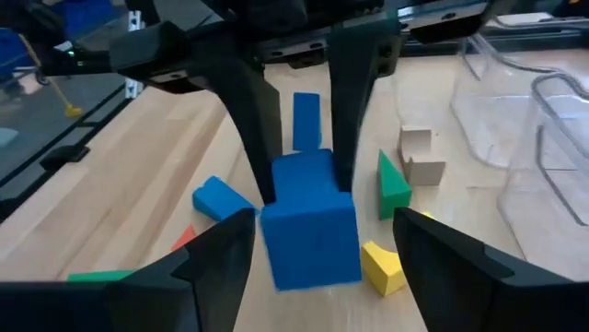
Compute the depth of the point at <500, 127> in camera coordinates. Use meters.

The point at <500, 127> sits about 0.338 m away.

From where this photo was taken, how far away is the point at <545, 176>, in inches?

Roughly 10.6 in.

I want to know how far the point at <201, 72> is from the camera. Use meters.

Roughly 0.136 m.

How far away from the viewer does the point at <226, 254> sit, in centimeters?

That's 7.7 cm.

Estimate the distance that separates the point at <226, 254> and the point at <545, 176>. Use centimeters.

Estimated: 31.1 cm.

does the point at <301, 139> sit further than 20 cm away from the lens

Yes.

